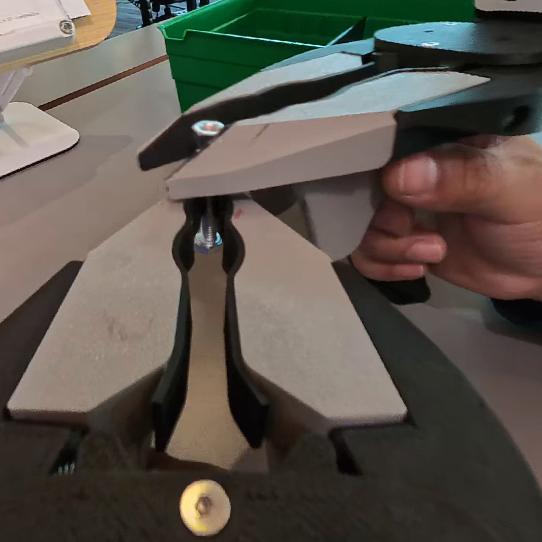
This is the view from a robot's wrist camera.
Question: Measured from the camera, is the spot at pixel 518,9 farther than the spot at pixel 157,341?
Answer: Yep

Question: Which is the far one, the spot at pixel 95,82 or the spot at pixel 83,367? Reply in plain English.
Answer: the spot at pixel 95,82

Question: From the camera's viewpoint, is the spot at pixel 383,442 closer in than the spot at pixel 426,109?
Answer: Yep

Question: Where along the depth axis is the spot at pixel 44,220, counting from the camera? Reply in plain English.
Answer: Depth: 0.305 m.

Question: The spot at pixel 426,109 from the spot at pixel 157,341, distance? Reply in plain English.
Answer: Straight line: 0.093 m.

